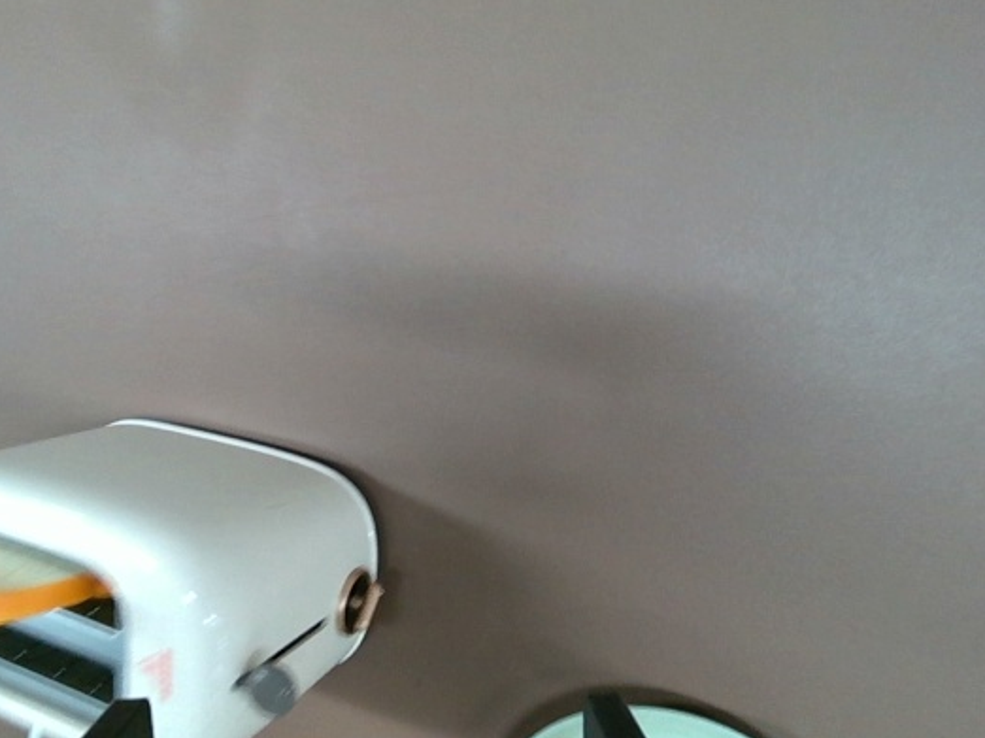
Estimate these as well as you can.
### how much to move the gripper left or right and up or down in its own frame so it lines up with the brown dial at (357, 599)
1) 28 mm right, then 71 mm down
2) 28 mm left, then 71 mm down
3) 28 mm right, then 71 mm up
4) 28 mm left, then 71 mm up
2) 28 mm left, then 71 mm down

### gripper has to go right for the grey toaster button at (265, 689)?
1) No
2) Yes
1) No

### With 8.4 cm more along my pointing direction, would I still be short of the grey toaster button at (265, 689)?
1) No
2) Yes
2) Yes

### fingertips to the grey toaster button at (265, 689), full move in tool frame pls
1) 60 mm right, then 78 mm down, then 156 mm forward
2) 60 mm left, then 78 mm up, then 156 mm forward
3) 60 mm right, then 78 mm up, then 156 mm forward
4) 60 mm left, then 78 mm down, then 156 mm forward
4) 60 mm left, then 78 mm down, then 156 mm forward

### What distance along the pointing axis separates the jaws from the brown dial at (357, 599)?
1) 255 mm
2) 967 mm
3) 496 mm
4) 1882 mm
1) 255 mm

